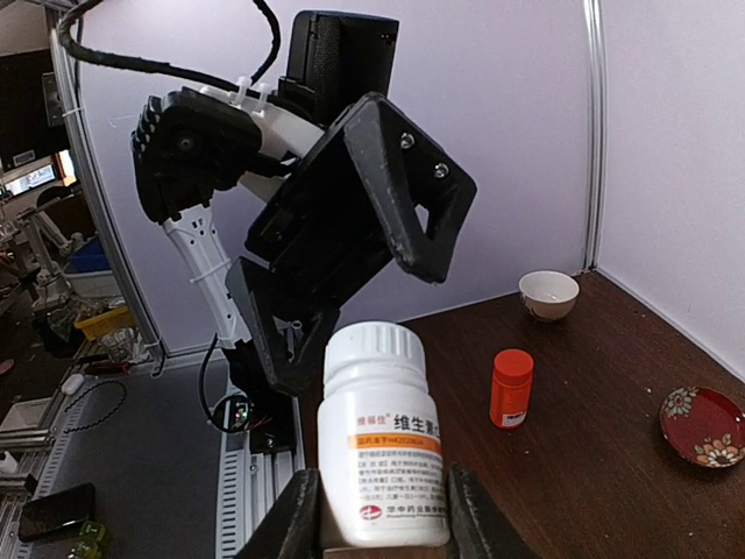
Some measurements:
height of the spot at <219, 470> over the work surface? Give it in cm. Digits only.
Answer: 0.0
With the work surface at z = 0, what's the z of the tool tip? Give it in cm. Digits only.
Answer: 35.5
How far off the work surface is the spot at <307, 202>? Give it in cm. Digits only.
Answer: 39.4
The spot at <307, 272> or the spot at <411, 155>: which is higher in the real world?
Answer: spot at <411, 155>
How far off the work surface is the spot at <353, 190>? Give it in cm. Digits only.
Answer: 39.6
